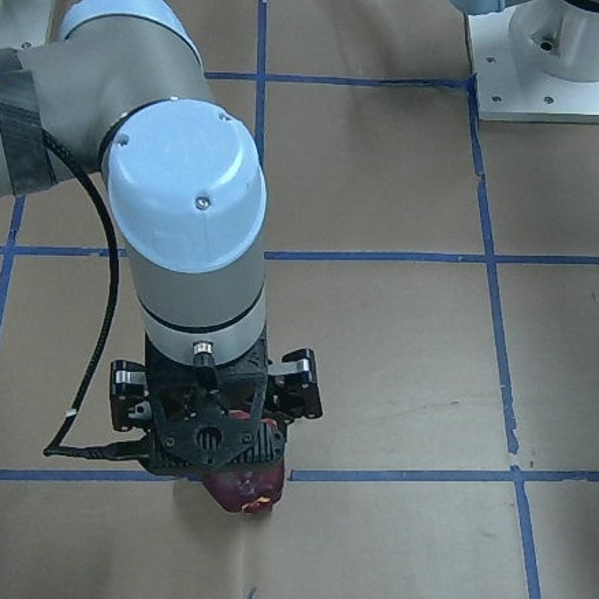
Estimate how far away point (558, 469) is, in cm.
86.6
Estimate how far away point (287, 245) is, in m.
0.98
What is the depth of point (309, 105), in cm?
108.0
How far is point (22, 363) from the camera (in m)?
0.90
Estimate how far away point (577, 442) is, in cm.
88.4
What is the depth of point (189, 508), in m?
0.83
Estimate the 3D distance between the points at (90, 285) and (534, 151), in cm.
50.0
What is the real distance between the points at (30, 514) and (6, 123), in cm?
42.9
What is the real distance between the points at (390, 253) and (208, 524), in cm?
33.7
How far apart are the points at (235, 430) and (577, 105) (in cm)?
69.6
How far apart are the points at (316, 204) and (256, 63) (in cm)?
21.1
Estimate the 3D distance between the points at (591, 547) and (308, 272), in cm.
37.3
